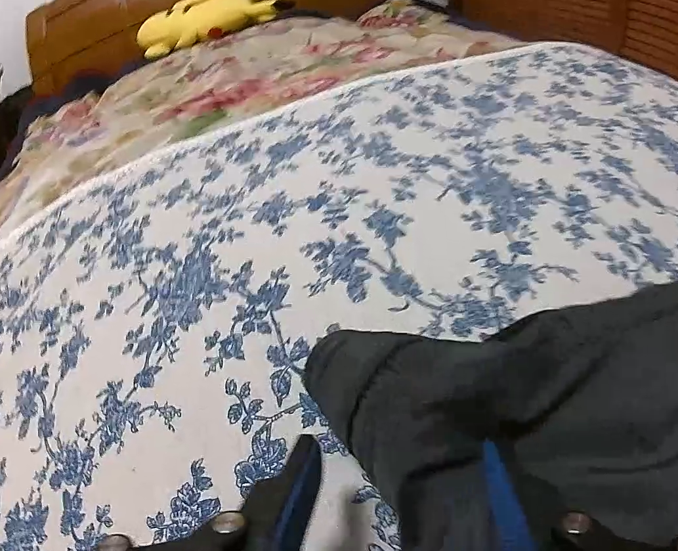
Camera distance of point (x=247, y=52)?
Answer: 93.4 cm
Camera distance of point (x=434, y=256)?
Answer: 22.6 cm
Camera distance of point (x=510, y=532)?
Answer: 6.6 cm
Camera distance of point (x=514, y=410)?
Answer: 13.1 cm
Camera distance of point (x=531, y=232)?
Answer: 23.3 cm
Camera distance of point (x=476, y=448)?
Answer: 12.1 cm
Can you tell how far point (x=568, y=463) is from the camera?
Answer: 12.0 cm
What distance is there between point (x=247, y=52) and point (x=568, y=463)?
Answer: 110.0 cm
